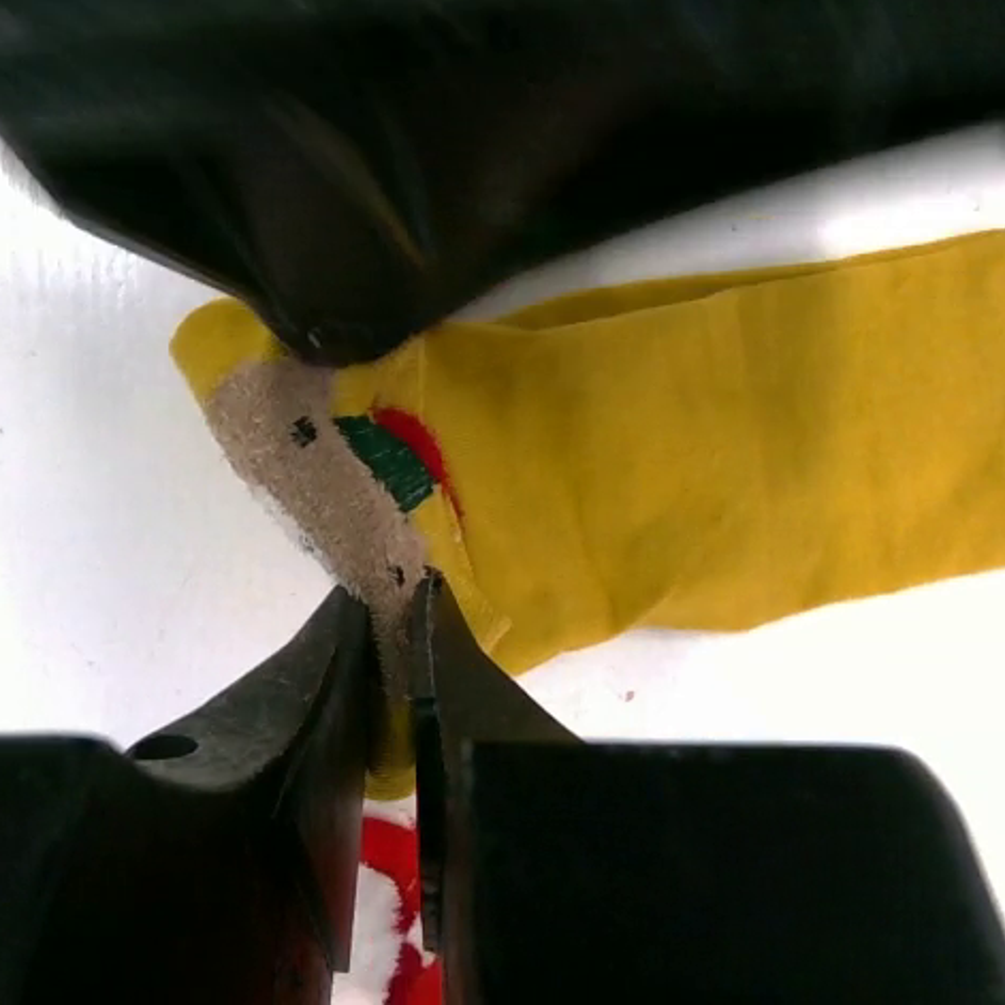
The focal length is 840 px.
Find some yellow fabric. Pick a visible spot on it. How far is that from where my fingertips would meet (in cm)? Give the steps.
Where the fingertips would meet: at (394, 593), depth ~ 14.9 cm
Yellow fabric: at (728, 451), depth ~ 19.5 cm
Forward = object depth - fingertip depth = 19.5 - 14.9 = 4.6 cm
Right of the fingertips ~ 7.6 cm
Down from the fingertips ~ -2.7 cm
Straight-line distance = sqrt(forward**2 + right**2 + down**2) = sqrt(4.6**2 + 7.6**2 + (-2.7)**2) = 9.3 cm
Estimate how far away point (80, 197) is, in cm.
7.0
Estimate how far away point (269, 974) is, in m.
0.07
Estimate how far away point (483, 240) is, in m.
0.09
